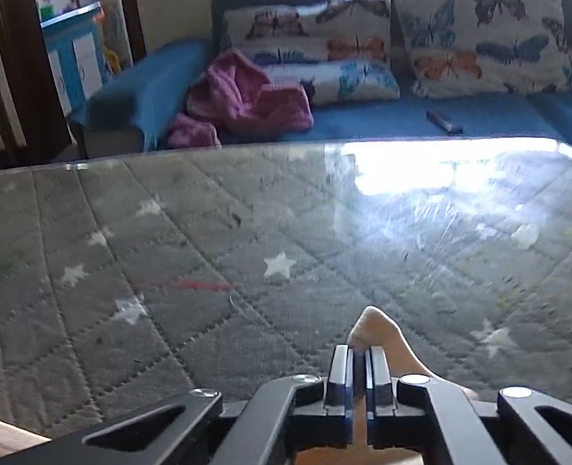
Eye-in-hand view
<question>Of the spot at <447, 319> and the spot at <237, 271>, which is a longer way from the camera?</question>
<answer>the spot at <237, 271></answer>
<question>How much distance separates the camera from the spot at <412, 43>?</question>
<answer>1.465 m</answer>
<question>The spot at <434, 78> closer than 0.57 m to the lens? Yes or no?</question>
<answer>no</answer>
